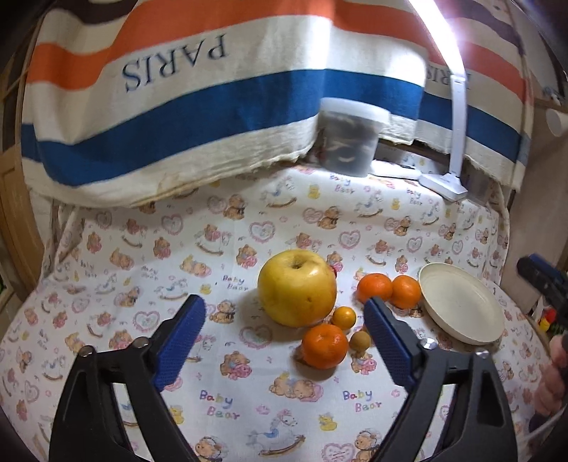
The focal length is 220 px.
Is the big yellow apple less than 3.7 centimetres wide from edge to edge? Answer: Nope.
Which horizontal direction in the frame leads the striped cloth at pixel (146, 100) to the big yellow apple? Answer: right
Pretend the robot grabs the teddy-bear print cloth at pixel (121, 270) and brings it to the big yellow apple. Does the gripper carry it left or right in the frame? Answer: right
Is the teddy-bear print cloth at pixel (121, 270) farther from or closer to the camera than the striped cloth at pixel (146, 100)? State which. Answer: farther
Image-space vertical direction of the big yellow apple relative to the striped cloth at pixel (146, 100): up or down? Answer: down
